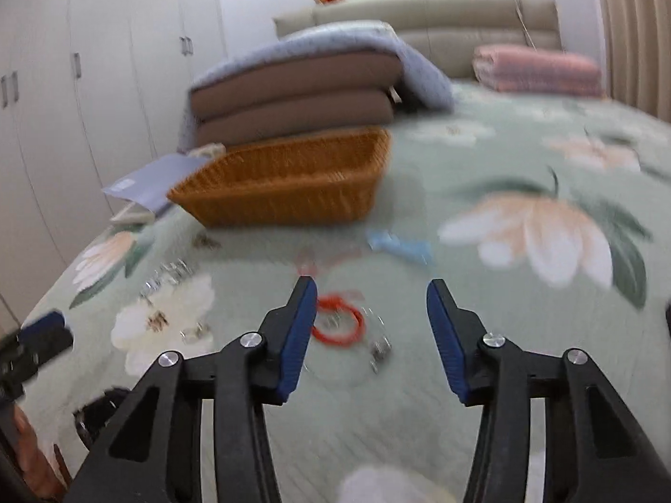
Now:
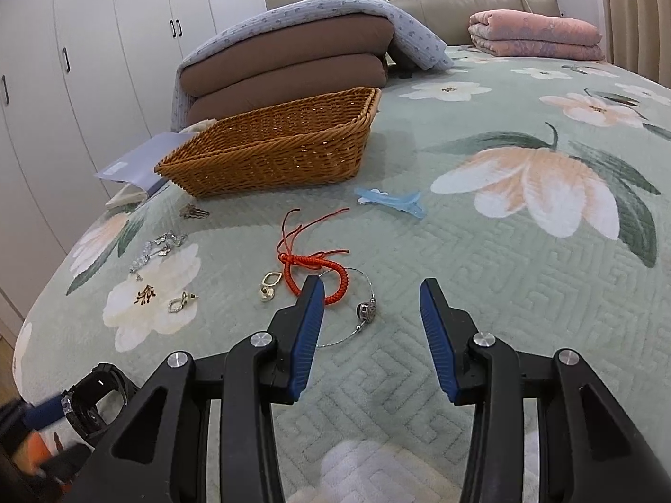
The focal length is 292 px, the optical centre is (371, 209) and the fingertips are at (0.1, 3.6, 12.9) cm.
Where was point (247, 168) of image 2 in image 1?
[260, 203]
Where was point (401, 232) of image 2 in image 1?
[411, 276]
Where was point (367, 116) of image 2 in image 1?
[378, 160]
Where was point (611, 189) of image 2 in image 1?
[606, 235]
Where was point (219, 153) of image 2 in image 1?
[231, 185]
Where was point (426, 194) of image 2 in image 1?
[434, 239]
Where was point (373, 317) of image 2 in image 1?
[387, 357]
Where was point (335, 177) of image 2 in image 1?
[347, 218]
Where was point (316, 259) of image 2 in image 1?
[331, 300]
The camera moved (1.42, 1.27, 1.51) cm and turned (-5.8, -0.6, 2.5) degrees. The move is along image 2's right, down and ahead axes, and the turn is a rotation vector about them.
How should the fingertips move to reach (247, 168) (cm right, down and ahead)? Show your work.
Same point in image 1: (260, 203)
Lens distortion: too large to triangulate
Depth by eye: about 28.8 cm
Right of the camera: about -13.2 cm
Down from the camera: about -4.4 cm
From the fingertips = (right, down, depth) - fingertips = (-13.2, -4.4, 28.8) - (0.1, 3.6, 12.9) = (-13.3, -8.0, 15.9) cm
If I closed now, would that point be between the fingertips? no
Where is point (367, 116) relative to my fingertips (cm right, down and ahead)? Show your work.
Same point in image 1: (378, 160)
Lens distortion: too large to triangulate
Depth by eye: about 25.9 cm
Right of the camera: about -0.4 cm
Down from the camera: about -8.6 cm
From the fingertips = (right, down, depth) - fingertips = (-0.4, -8.6, 25.9) - (0.1, 3.6, 12.9) = (-0.5, -12.2, 13.0) cm
If I closed now, would that point be between the fingertips? no
